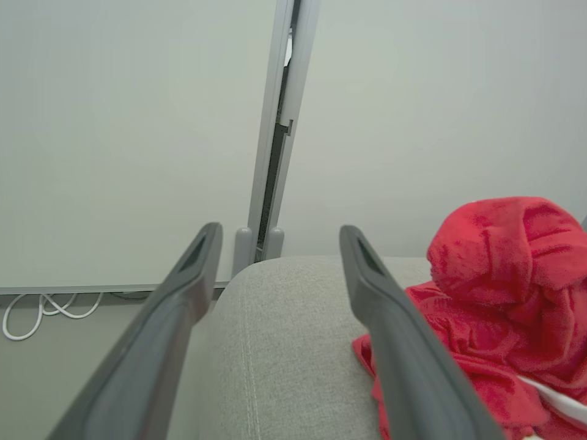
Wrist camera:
Operator: What is the depth value of the surface at (92,146)?
Robot: 0.537 metres
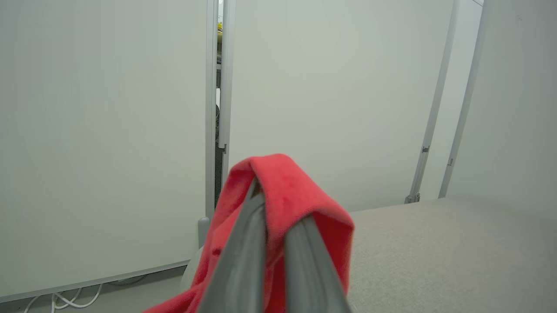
Operator: What is the depth value of the surface at (410,54)?
Robot: 0.907 metres
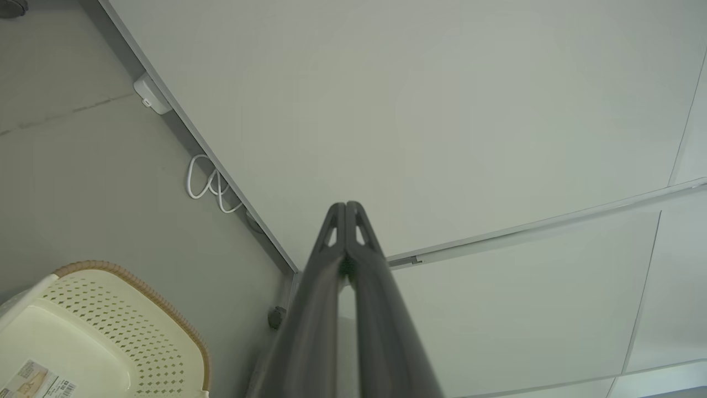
Operator: What is the depth value of the surface at (522,60)?
Robot: 0.582 metres
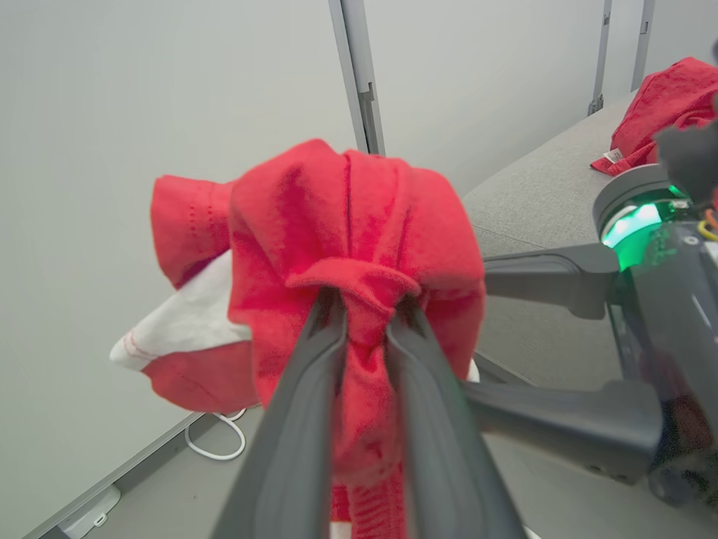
Operator: What is the depth value of the surface at (502,128)?
Robot: 1.041 metres
